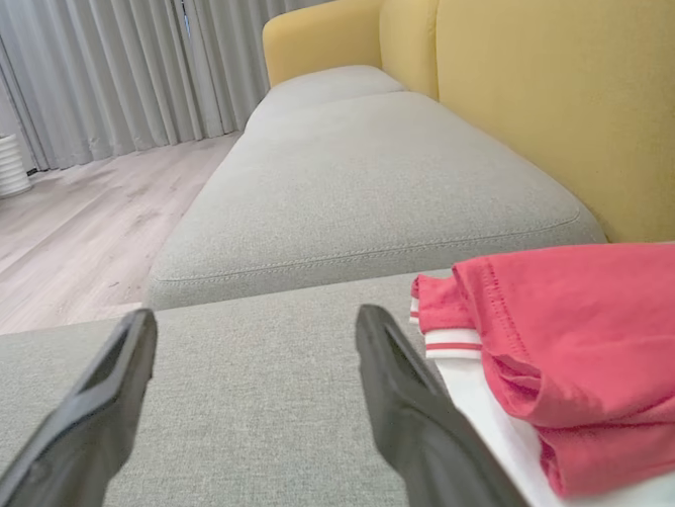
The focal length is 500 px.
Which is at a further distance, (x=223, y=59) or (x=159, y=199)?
(x=223, y=59)

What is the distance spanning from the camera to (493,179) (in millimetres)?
682

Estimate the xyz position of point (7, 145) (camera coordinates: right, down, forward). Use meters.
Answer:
(-2.104, -0.708, 2.916)

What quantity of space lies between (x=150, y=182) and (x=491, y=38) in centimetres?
209.1

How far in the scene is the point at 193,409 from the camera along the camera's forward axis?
0.924 feet

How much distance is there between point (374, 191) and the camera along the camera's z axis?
0.682m

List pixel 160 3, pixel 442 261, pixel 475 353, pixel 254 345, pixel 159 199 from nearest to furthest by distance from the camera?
pixel 475 353 → pixel 254 345 → pixel 442 261 → pixel 159 199 → pixel 160 3

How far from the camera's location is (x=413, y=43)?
5.664ft

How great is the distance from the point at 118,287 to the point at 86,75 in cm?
275.9

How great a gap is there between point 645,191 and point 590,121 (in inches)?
4.88

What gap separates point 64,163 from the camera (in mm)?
3675

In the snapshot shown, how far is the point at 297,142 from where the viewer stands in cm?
103.1

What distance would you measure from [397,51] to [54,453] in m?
2.188

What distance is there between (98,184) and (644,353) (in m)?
3.092

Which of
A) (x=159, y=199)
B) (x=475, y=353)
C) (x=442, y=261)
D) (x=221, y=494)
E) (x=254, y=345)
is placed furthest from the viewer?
(x=159, y=199)

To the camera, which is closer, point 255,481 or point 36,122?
point 255,481

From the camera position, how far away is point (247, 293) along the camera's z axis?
0.583 metres

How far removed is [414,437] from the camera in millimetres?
81

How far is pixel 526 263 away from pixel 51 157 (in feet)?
13.719

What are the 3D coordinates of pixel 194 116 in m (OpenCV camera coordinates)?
(-1.056, -1.013, 3.617)

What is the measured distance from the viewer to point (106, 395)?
3.09 inches

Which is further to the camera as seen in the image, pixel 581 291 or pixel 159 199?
pixel 159 199

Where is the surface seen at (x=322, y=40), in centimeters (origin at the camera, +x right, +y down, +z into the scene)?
(-8.5, -109.6, 265.9)
